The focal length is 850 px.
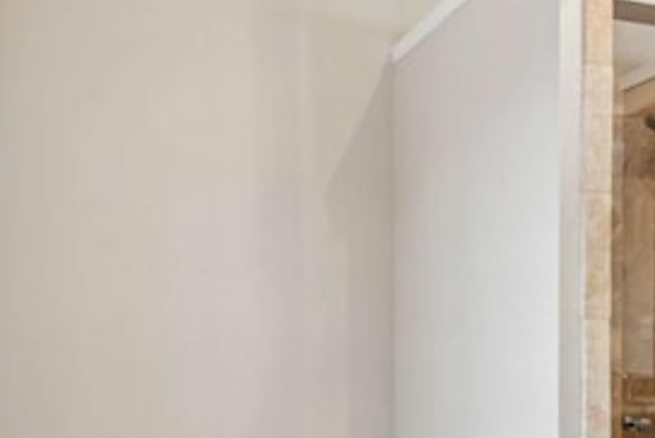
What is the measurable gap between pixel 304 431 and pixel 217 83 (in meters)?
1.18

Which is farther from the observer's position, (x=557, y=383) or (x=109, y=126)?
(x=109, y=126)

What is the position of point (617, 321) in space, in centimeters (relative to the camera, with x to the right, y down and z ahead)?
(73, 25, 207)

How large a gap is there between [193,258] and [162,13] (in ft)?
2.57

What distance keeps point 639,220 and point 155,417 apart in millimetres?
1590

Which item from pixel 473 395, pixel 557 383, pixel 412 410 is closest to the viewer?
pixel 557 383

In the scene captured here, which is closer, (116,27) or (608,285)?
(608,285)

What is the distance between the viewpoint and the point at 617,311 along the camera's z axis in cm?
209

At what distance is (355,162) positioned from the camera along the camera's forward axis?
2982 mm

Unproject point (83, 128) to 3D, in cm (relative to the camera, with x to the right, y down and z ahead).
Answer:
(-74, -26, 277)

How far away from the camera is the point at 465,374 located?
7.73 ft

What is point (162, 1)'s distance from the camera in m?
2.88

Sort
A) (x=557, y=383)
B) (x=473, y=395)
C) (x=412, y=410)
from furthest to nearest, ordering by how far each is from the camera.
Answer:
(x=412, y=410) → (x=473, y=395) → (x=557, y=383)

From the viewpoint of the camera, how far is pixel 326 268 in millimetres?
2914

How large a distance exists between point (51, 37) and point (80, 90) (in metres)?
0.17

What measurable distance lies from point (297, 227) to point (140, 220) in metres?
0.50

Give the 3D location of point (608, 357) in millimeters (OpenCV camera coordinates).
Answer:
(658, 323, 1929)

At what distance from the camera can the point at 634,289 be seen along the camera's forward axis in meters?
2.16

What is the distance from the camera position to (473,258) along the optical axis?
235 centimetres

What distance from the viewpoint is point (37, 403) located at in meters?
2.64

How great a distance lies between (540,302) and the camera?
6.49ft

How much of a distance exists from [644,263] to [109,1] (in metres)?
1.81

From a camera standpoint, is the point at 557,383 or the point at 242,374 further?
the point at 242,374
